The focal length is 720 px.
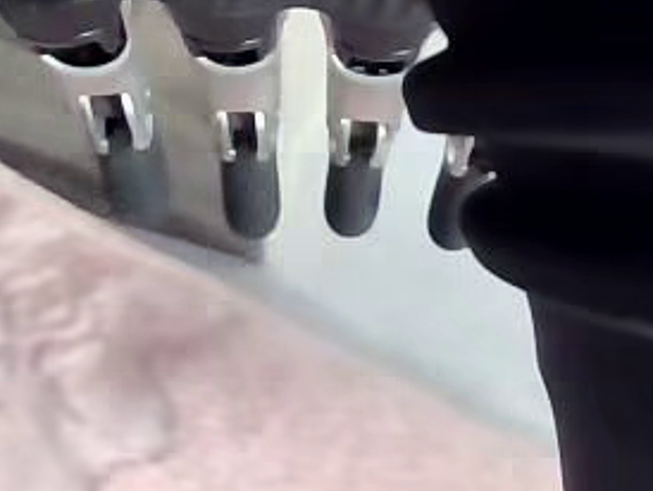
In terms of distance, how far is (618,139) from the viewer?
0.054 metres

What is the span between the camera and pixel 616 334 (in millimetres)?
56

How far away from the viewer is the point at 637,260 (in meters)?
0.053

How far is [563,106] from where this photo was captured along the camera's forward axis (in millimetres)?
56
